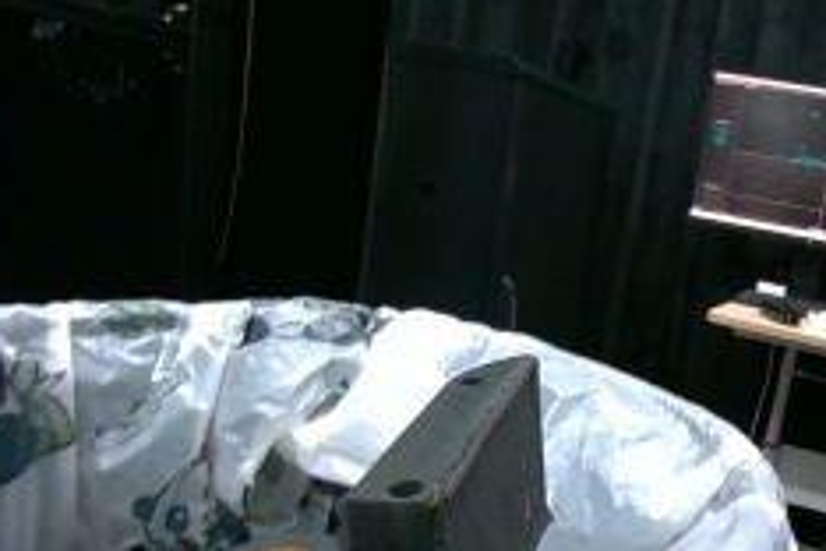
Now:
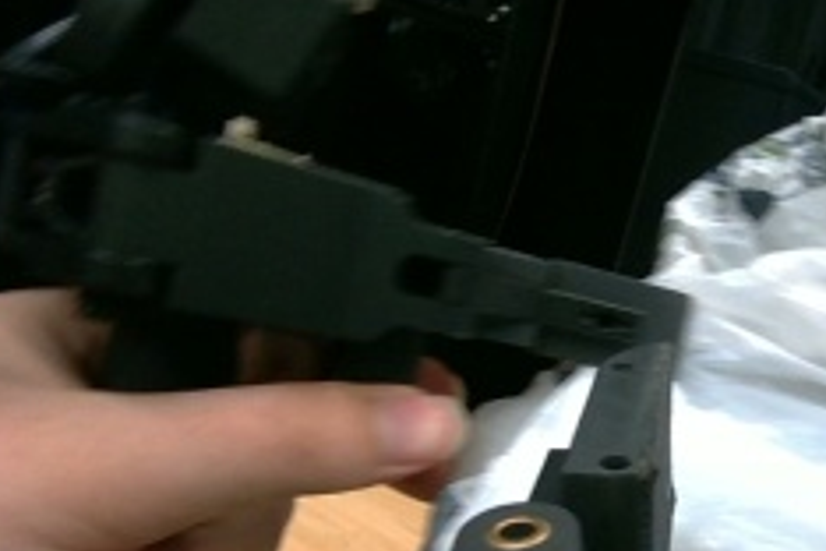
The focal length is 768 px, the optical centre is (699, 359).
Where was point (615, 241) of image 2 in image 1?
[354, 247]
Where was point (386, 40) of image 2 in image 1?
[35, 48]
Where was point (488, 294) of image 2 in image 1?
moved
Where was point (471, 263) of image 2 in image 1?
moved
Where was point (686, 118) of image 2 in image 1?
[419, 113]
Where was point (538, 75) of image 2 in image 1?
[239, 79]
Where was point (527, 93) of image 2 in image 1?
[230, 99]
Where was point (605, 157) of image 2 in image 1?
[328, 159]
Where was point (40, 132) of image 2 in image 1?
out of view
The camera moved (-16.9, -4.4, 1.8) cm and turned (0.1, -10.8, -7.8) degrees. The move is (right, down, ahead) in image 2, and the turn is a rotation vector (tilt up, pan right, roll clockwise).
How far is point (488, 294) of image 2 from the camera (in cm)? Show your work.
Same point in image 1: it moved, so can't triangulate
Depth by eye ≈ 15.1 cm
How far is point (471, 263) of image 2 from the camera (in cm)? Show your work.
Same point in image 1: it moved, so can't triangulate
Depth by eye ≈ 14.7 cm
